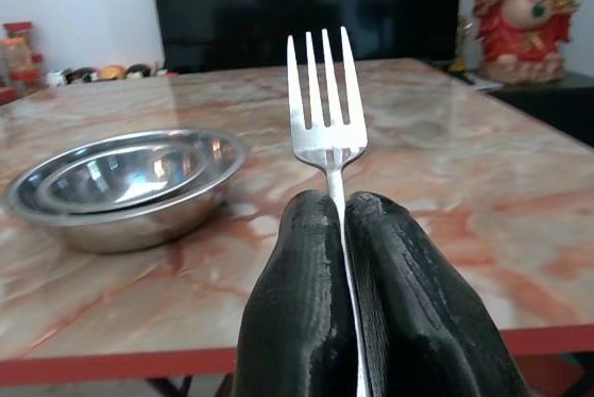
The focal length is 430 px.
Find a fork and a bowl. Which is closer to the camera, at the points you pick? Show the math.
Fork: at (329, 141), depth: about 12.9 cm
Bowl: at (125, 187), depth: about 32.8 cm
Comparison: 12.9 < 32.8
Closer to the camera: fork
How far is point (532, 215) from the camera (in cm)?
30.5
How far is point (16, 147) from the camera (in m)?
0.561
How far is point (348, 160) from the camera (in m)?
0.125
